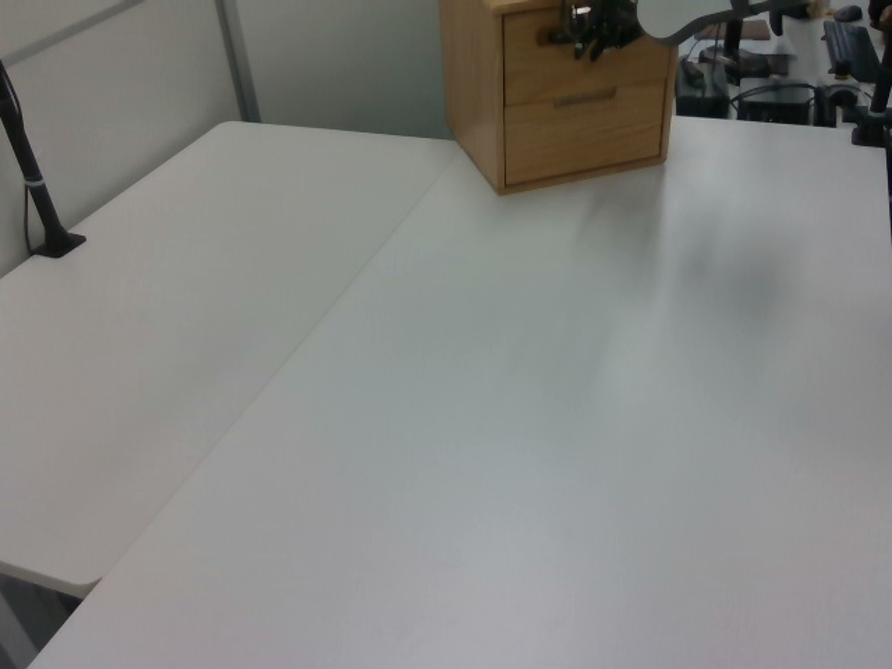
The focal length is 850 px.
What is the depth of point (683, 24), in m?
1.099
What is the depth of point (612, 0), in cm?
127.3
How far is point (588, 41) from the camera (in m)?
1.379
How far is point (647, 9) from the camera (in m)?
1.116
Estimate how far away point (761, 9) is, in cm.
102.8
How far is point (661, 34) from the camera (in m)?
1.126
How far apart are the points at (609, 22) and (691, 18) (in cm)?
27.0
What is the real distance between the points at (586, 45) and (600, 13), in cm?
8.1
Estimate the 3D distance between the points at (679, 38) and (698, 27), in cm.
3.3
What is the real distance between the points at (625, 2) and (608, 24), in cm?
6.9
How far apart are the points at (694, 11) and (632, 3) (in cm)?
20.5
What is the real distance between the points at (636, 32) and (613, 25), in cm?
4.4
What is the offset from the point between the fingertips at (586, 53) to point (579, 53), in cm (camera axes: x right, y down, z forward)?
-1.5, 0.6, -1.9
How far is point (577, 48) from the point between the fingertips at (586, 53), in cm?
3.3
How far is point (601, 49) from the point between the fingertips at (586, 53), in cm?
3.5
